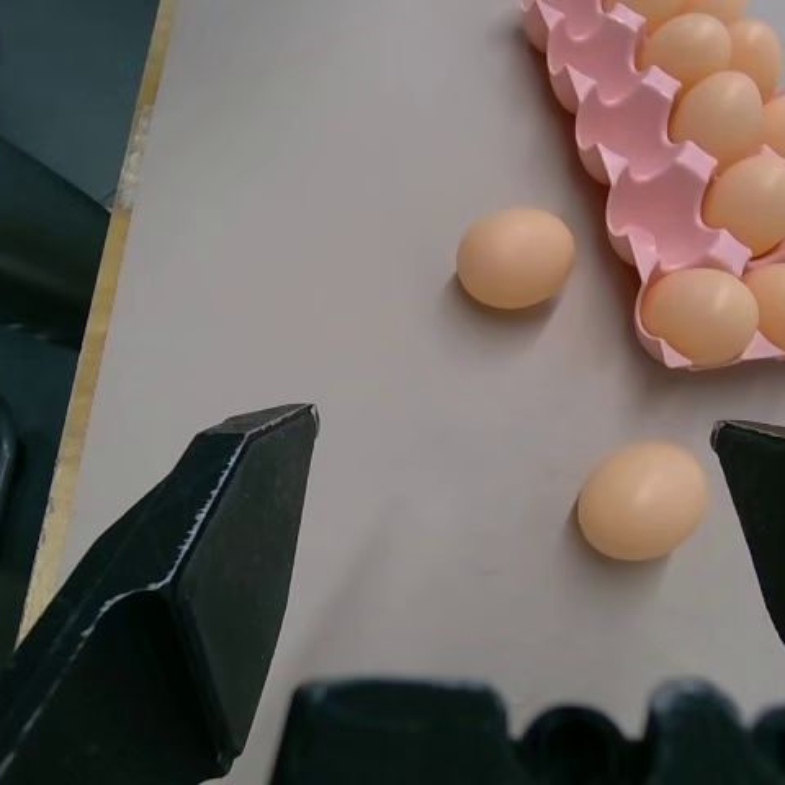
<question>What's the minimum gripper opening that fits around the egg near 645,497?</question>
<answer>Roughly 4.5 centimetres.</answer>
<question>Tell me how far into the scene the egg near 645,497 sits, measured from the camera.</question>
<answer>The egg near 645,497 sits about 20.4 centimetres away.</answer>
